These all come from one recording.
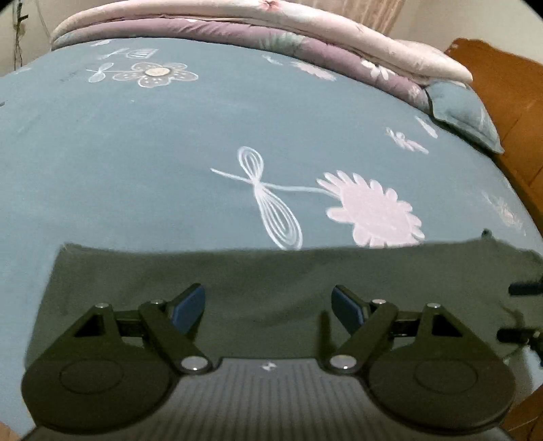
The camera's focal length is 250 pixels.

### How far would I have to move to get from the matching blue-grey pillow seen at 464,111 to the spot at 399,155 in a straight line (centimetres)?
~65.3 centimetres

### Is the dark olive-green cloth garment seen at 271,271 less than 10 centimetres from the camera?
no

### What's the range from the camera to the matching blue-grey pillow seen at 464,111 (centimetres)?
~67.0 centimetres

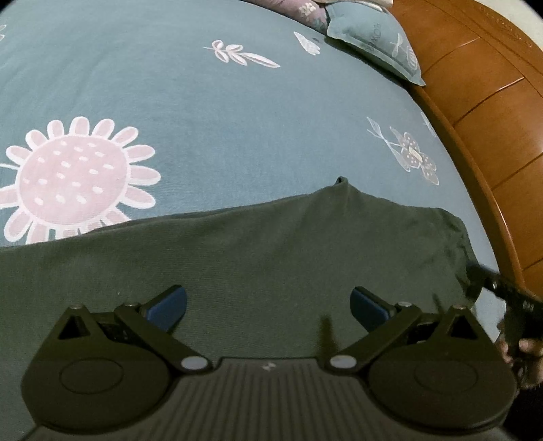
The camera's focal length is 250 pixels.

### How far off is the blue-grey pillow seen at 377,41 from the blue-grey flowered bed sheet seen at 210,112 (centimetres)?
~71.3 centimetres

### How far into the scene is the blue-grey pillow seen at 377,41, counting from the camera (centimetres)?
~58.0 centimetres

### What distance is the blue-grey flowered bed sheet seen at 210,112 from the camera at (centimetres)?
~23.3 centimetres

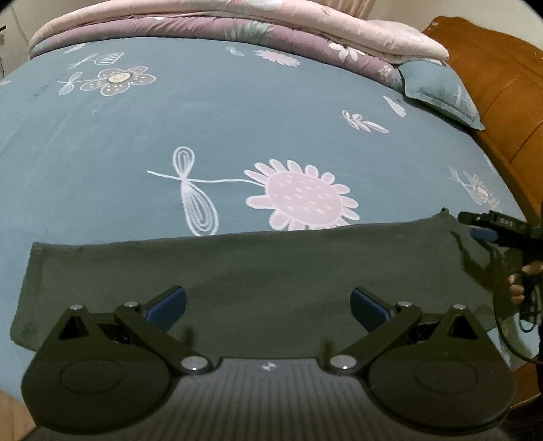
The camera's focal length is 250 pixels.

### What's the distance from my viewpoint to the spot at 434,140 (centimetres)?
~57.5 centimetres

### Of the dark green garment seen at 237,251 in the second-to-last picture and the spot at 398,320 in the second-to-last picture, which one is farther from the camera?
the dark green garment seen at 237,251 in the second-to-last picture

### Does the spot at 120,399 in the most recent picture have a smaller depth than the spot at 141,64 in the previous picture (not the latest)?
yes

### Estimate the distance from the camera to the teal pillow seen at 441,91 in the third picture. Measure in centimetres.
~67.9 centimetres

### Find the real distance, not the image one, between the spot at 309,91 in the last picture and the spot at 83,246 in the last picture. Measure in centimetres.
~54.2 centimetres

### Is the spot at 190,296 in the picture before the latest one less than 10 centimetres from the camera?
no

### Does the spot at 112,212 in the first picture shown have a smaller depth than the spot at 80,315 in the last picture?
no

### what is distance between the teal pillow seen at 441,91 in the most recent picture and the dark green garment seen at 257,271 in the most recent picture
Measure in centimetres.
~97.5 centimetres

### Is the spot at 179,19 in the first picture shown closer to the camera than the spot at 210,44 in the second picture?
no

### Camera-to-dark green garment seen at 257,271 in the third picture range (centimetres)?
~22.0 centimetres

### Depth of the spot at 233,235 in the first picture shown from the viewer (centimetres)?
~19.9 centimetres

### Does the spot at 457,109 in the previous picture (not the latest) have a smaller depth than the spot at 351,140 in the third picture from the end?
no

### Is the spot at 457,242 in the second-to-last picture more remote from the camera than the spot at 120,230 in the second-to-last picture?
yes

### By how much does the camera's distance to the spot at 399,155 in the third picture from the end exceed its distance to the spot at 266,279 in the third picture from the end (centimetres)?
~23.0 centimetres

